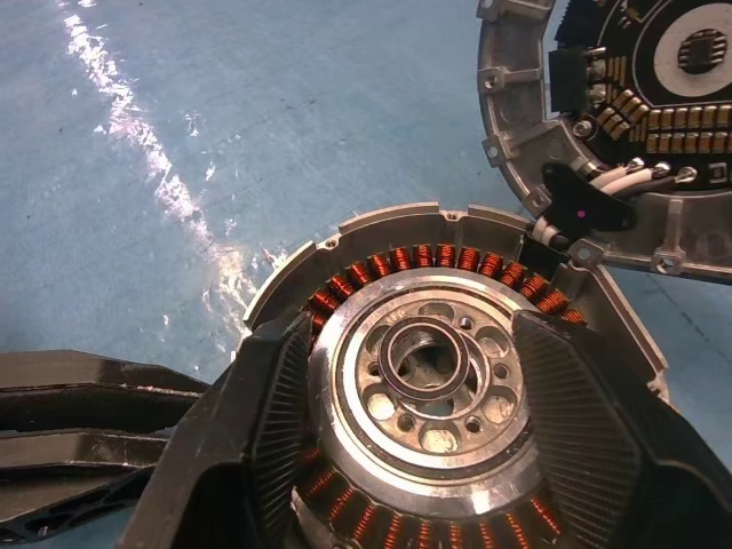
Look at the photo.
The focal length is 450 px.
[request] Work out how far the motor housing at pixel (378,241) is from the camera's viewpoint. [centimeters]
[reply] 12.8 cm.
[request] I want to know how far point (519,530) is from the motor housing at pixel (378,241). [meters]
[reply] 0.076 m.
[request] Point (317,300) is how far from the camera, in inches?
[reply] 4.7 in.
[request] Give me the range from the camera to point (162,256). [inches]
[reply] 6.6 in.
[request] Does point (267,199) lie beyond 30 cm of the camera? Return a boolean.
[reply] False
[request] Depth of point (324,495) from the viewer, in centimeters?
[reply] 9.3 cm.
